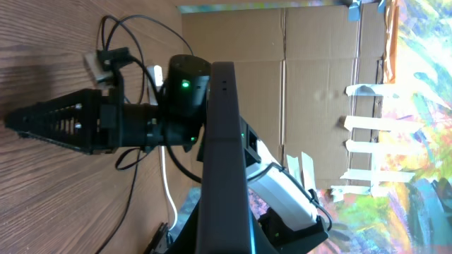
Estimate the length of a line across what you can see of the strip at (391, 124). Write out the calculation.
Physical size ≈ 34.8 cm
Endpoints: (345, 123), (422, 125)
Size in pixels = √((422 - 345)² + (125 - 123)²) = 77 px
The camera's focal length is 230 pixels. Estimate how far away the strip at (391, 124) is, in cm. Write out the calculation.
Depth = focal length · physical size / size in pixels = 230 · 34.8 / 77 = 103.9 cm
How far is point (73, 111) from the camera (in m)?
0.249
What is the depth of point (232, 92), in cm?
11.2
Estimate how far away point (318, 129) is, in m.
1.036
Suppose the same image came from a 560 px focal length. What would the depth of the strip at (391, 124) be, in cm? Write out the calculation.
Depth = focal length · physical size / size in pixels = 560 · 34.8 / 77 = 253.1 cm
